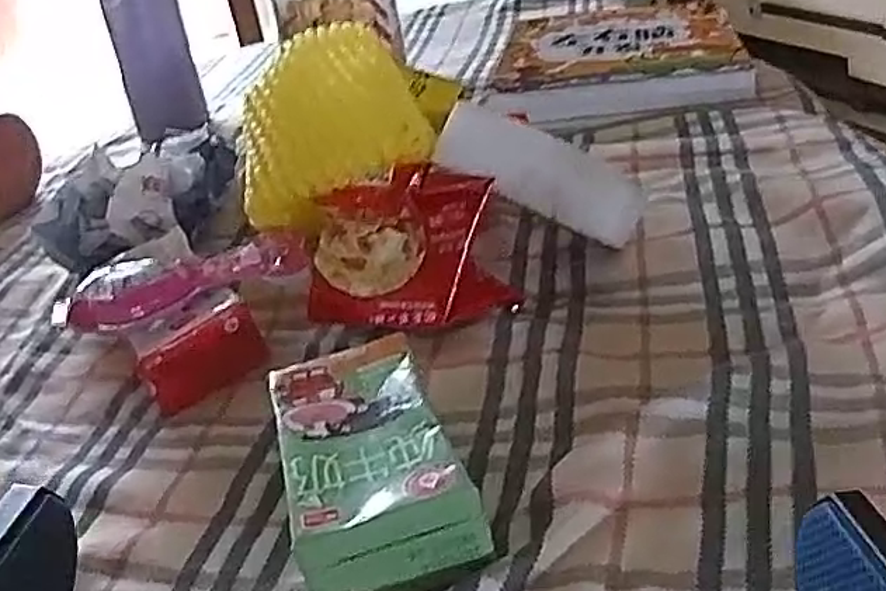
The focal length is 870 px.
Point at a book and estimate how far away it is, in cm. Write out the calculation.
Position in the image: (626, 62)
Edges: (491, 78), (747, 53)
Size in pixels = sqrt((747 - 491)**2 + (78 - 53)**2) = 257 px
Actual size ~ 16.0 cm
Depth = focal length * actual size / size in pixels = 870 * 16.0 / 257 = 54.2 cm
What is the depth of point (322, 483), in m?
0.222
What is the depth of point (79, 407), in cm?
33.8
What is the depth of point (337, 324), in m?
0.353
